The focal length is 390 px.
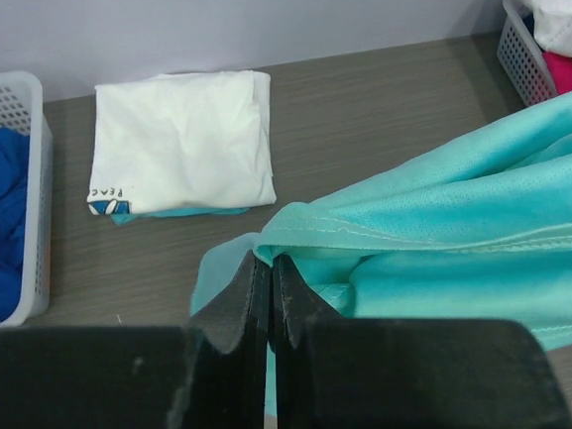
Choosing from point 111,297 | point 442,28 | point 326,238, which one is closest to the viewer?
point 326,238

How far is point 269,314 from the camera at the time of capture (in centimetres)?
9.3

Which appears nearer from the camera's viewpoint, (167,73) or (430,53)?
(167,73)

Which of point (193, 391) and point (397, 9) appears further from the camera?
point (397, 9)

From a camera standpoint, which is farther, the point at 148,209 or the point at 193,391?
the point at 148,209

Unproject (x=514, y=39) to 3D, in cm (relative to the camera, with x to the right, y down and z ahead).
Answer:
(35.2, -27.0, 59.6)

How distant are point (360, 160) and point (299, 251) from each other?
0.478 meters

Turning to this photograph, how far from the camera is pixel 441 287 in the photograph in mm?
143

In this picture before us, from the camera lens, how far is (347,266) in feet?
0.491

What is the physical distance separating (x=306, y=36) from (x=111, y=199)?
38.4 centimetres

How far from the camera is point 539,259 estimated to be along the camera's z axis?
0.474ft

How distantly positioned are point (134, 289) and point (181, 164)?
0.589ft

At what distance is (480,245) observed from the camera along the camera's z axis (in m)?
0.139

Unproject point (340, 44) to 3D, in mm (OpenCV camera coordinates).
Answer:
(90, -282, 641)

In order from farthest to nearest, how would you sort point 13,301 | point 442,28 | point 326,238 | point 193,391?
point 442,28 → point 13,301 → point 326,238 → point 193,391

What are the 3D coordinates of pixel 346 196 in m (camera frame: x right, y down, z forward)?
(0.022, -0.007, 0.145)

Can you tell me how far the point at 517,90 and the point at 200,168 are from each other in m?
0.528

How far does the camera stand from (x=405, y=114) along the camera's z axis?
62.5 centimetres

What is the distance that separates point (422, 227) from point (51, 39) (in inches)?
22.65

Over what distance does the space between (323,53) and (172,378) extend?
0.686m

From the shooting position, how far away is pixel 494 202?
14.1cm

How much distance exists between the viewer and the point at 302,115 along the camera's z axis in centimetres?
61.8

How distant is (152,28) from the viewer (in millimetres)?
533
